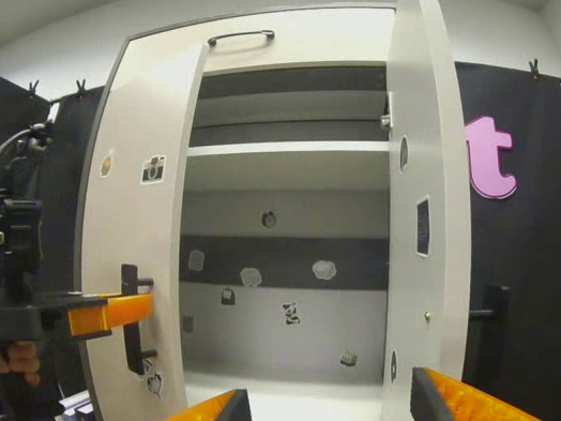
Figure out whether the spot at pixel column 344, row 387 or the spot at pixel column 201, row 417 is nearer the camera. spot at pixel column 201, row 417
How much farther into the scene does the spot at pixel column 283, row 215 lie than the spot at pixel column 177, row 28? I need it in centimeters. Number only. 18.9
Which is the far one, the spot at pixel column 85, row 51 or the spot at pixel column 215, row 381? spot at pixel column 85, row 51
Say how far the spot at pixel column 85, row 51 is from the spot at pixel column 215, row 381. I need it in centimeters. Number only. 183.2
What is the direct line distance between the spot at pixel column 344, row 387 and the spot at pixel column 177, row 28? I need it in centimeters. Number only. 85.6
